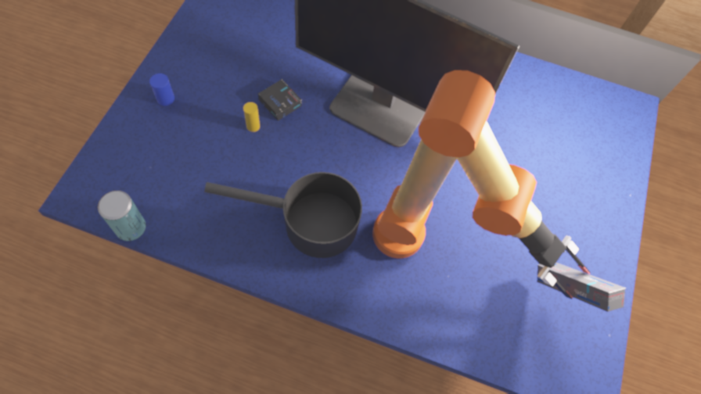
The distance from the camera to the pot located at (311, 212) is 1.30m.
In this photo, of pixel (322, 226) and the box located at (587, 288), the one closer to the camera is the box located at (587, 288).
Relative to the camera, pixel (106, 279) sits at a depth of 2.14m.
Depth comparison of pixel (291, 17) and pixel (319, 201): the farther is pixel (291, 17).
